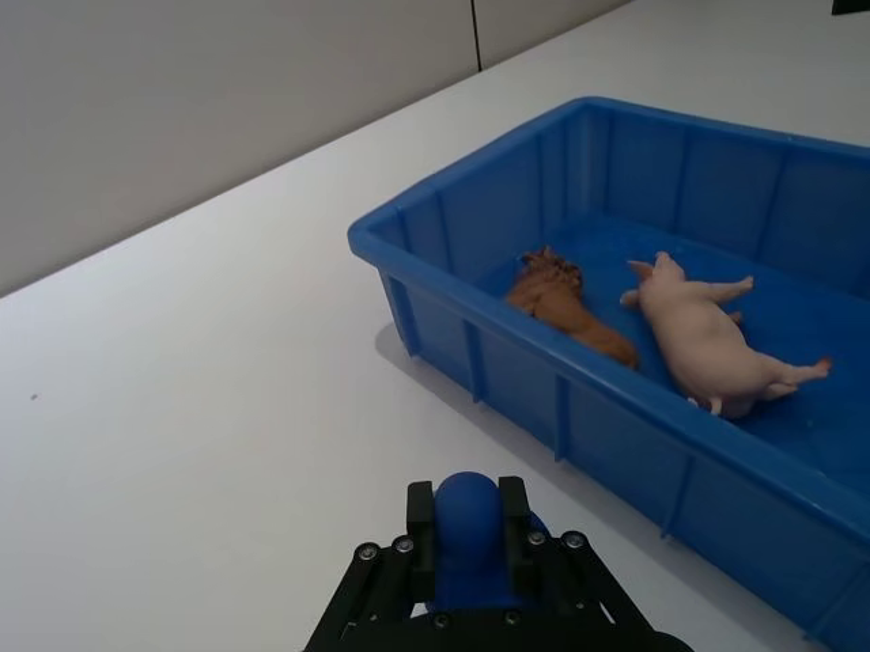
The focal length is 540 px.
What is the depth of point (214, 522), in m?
0.22
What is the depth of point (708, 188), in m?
0.27
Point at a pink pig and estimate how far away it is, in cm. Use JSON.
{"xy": [723, 376], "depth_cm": 19.4}
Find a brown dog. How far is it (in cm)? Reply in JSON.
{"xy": [548, 285], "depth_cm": 23.7}
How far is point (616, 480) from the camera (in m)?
0.19
